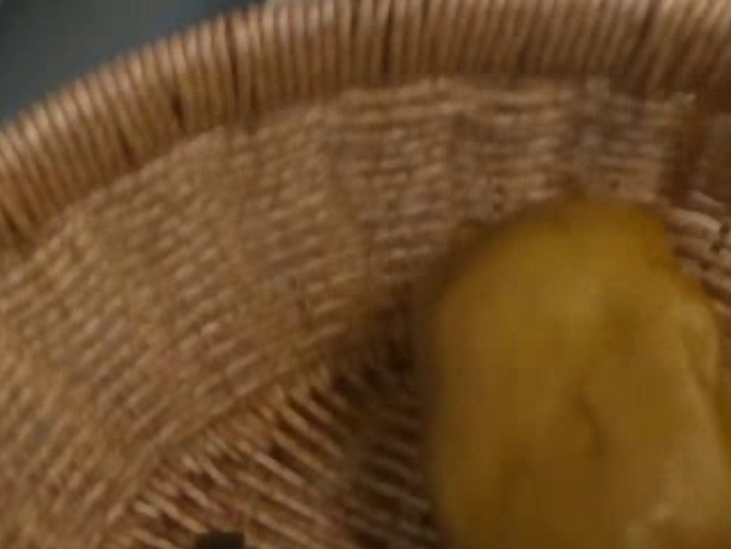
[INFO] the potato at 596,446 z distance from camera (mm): 237
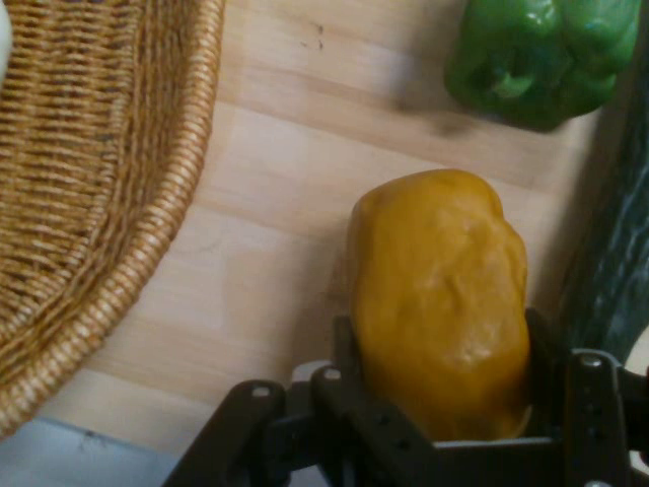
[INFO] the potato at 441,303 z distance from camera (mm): 156
